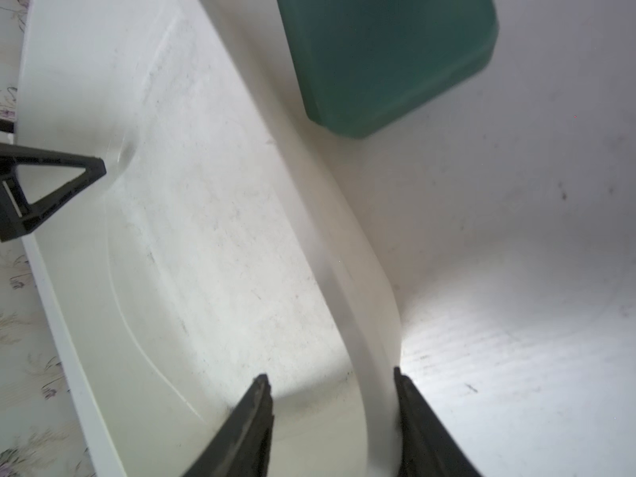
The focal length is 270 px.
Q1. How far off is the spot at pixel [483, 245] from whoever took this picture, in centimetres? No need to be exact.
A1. 13

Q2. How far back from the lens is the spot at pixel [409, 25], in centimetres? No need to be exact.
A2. 12

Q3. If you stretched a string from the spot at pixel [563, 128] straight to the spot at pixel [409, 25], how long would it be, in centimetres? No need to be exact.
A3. 8

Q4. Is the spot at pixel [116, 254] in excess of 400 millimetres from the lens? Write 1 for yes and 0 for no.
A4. 0

